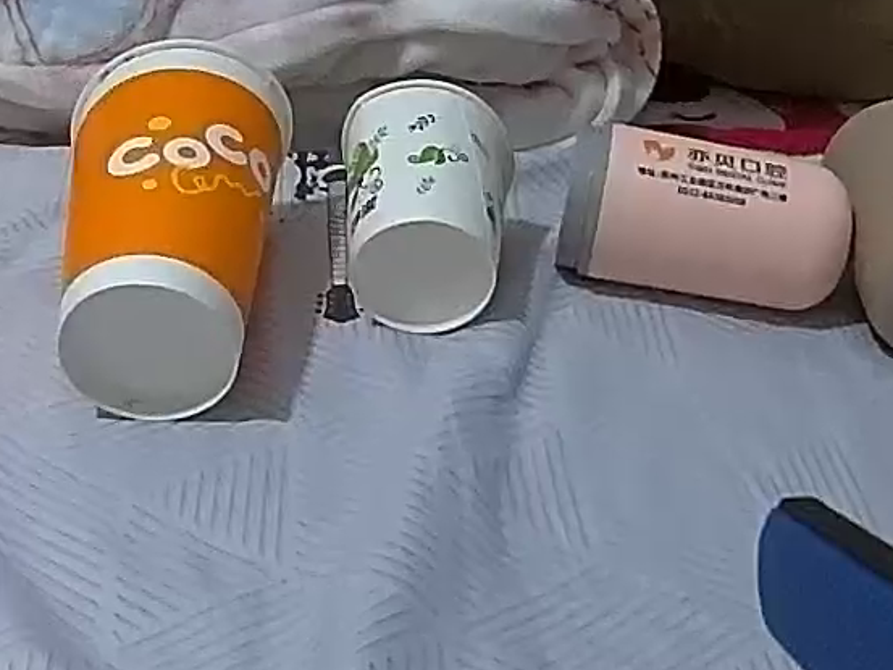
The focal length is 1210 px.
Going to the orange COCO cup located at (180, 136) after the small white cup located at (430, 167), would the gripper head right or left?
left
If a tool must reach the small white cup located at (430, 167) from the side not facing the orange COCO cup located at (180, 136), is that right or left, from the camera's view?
right
